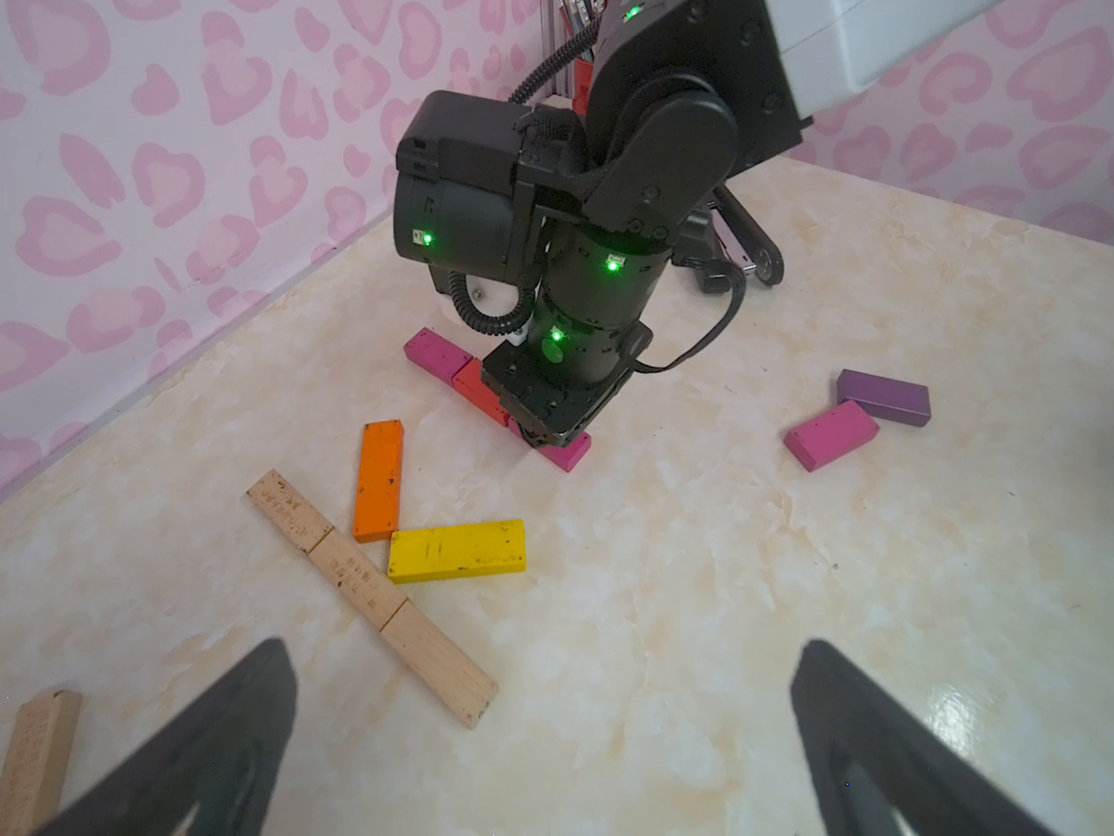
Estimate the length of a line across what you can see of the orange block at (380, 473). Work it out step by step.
Physical size ≈ 8.7 cm
Opposite edges: (374, 540), (385, 422)
Apparent size = √((385 − 374)² + (540 − 422)²) = 119 px
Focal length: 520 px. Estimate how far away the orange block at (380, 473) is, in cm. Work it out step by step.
Distance from the camera = focal length × physical size ÷ apparent size = 520 × 8.7 ÷ 119 = 38.0 cm
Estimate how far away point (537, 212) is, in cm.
19.7
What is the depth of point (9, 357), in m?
0.411
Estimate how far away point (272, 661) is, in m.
0.089
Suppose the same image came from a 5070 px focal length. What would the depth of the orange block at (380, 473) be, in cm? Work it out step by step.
Distance from the camera = focal length × physical size ÷ apparent size = 5070 × 8.7 ÷ 119 = 370.7 cm
